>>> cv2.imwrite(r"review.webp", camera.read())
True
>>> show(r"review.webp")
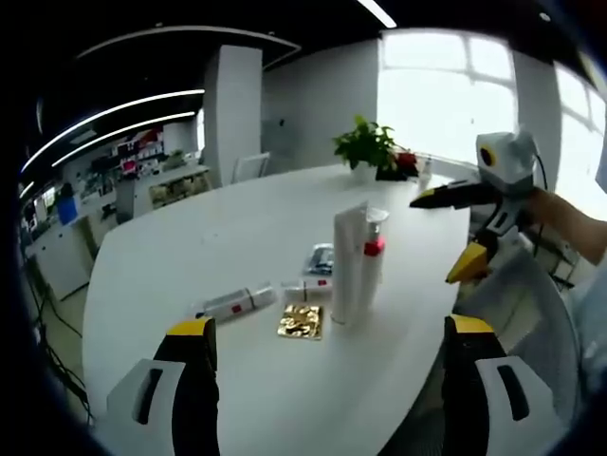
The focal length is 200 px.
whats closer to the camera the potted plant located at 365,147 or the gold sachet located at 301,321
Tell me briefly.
I'd say the gold sachet.

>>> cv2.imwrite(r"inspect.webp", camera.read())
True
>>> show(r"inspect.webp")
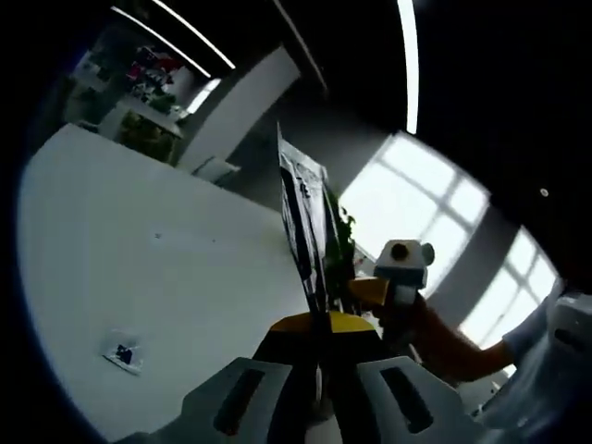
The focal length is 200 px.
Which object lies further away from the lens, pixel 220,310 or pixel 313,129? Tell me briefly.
Pixel 313,129 is further away.

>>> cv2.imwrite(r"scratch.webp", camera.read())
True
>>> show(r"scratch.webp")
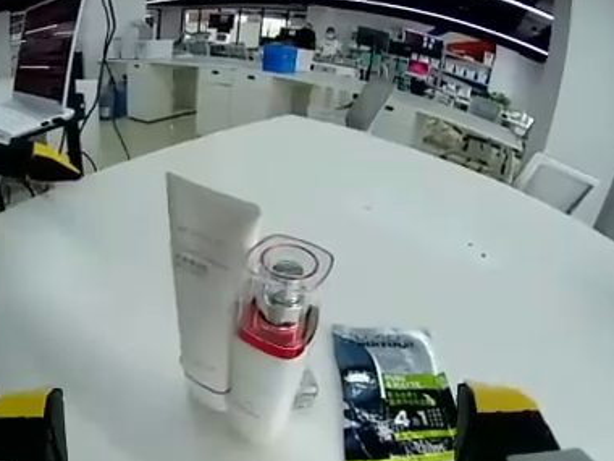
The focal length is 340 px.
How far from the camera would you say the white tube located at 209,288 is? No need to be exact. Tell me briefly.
The depth is 178 mm.

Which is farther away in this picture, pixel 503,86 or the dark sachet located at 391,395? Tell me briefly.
I'd go with pixel 503,86.

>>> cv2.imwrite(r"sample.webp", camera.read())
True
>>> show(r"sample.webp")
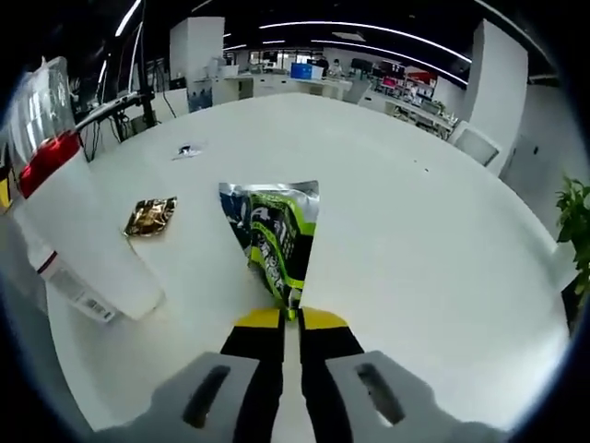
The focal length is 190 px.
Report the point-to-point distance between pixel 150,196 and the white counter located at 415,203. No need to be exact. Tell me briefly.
approx 349 mm

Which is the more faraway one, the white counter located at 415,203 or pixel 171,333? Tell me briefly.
The white counter located at 415,203 is more distant.

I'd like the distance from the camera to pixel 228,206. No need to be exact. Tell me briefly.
The depth is 191 mm.

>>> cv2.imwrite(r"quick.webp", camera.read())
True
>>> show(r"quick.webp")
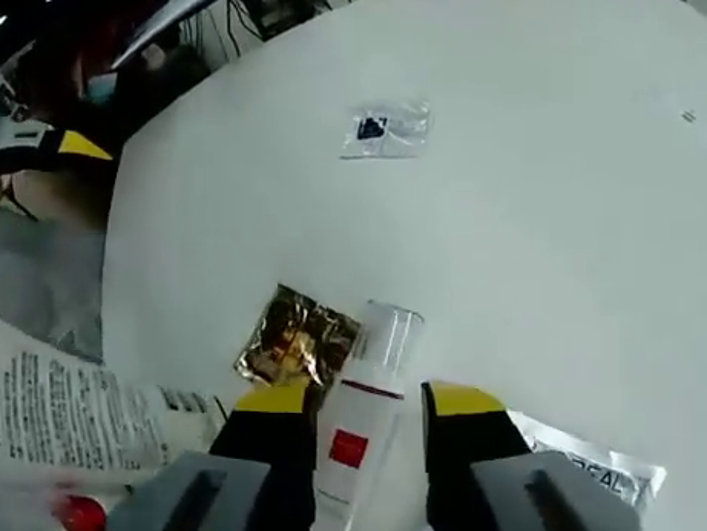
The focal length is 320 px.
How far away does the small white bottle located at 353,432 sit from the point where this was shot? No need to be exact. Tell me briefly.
Depth: 127 mm.

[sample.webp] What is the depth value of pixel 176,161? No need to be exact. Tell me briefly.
Around 263 mm.

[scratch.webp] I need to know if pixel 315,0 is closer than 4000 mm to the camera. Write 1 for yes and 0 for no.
0

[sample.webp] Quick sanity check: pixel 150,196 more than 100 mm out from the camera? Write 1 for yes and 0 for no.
1

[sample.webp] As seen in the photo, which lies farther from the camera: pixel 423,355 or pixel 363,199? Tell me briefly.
Pixel 363,199, I'd say.

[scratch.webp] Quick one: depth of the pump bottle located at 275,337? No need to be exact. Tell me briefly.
About 163 mm.

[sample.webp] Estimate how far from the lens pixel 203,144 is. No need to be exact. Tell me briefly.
Its depth is about 310 mm.

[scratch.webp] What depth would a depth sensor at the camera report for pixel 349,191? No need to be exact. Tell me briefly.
Somewhere near 656 mm.

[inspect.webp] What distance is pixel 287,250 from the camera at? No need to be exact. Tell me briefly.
Its depth is about 962 mm.

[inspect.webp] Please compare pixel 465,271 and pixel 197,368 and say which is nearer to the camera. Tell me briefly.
I'd say pixel 197,368.

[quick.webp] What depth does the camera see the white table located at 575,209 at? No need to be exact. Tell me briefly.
Depth: 162 mm.

